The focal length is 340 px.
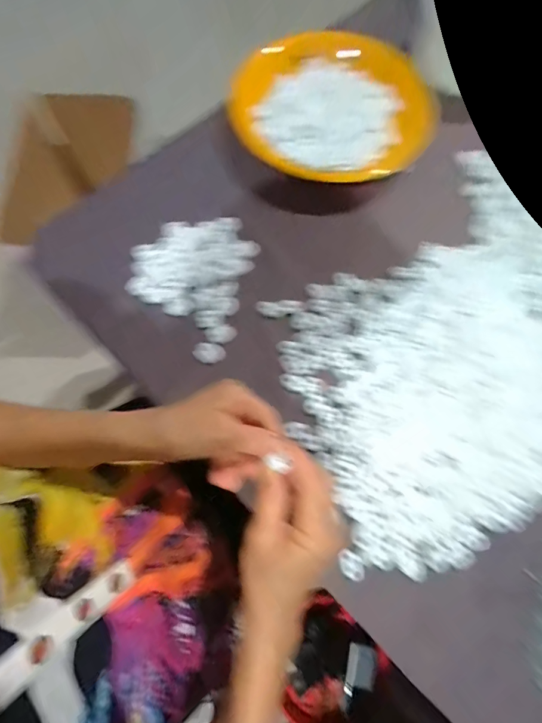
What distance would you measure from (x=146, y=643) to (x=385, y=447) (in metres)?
0.249

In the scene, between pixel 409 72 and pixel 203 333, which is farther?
pixel 409 72

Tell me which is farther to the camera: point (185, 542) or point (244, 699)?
point (185, 542)

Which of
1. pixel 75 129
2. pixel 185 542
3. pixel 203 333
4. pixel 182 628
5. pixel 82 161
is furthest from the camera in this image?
pixel 82 161

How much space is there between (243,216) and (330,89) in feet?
0.709

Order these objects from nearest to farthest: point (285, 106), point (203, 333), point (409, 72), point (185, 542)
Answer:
point (185, 542), point (203, 333), point (285, 106), point (409, 72)

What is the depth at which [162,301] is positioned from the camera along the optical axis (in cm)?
38.2

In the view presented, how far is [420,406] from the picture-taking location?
1.097ft

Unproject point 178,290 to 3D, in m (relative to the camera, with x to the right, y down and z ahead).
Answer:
(-0.105, -0.080, 0.384)

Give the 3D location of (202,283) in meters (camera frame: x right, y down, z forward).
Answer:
(-0.078, -0.089, 0.386)

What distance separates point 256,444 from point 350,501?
133 millimetres

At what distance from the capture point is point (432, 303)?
0.374m

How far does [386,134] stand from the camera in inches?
17.33

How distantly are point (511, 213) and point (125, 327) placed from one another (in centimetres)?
48.4

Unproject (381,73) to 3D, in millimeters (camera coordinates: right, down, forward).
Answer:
(155, -402, 474)

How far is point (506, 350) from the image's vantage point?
335mm

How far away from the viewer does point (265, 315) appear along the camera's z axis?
38.2cm

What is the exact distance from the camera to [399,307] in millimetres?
380

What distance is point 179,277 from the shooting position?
385 millimetres

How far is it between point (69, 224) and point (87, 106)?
62.5 centimetres

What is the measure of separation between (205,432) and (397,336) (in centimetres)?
23.5

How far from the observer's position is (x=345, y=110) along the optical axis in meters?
0.438

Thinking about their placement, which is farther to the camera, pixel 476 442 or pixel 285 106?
pixel 285 106
